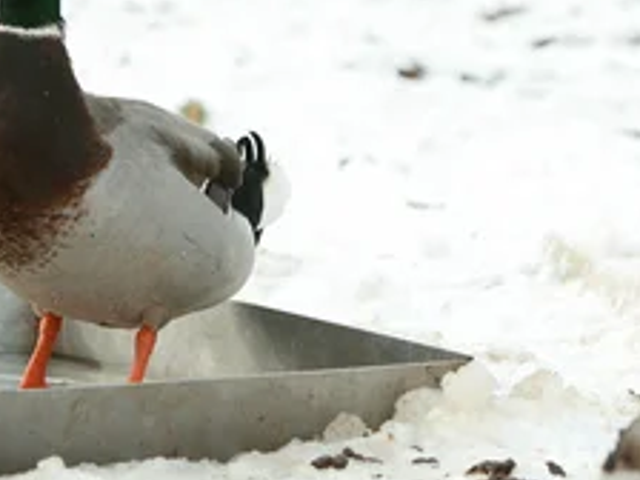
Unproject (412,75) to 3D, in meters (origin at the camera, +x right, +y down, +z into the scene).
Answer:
(0.24, -0.42, 14.51)

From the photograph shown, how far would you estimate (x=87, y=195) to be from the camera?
790cm

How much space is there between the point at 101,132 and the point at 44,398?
78cm

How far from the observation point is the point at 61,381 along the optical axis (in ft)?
29.2

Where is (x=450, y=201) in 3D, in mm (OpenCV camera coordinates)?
(274, -81, 11872)

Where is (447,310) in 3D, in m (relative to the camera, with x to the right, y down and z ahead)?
(0.23, 0.13, 10.06)

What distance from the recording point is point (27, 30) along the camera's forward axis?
8.14 metres

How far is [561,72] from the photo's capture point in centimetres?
1462

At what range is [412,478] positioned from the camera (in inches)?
296

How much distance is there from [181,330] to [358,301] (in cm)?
116

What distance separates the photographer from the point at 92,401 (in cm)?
745

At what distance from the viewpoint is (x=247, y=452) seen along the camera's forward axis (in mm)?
7761

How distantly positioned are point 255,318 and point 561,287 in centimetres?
151

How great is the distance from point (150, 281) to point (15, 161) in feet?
1.08

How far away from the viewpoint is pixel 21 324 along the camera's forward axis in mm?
9307

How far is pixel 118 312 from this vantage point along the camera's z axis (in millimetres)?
8169
